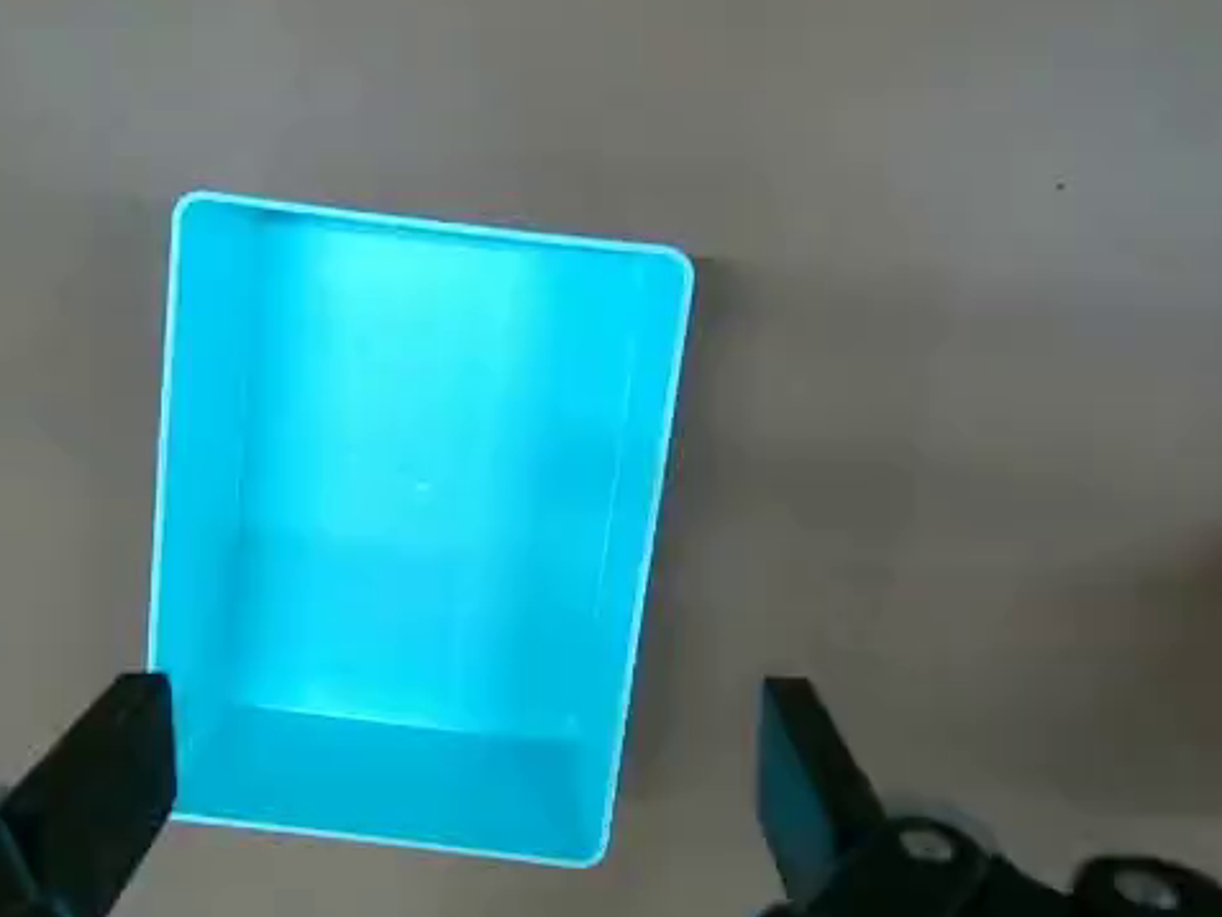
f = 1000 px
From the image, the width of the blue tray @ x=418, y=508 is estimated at 24.2 cm.
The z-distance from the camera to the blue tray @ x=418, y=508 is 57.9 cm.
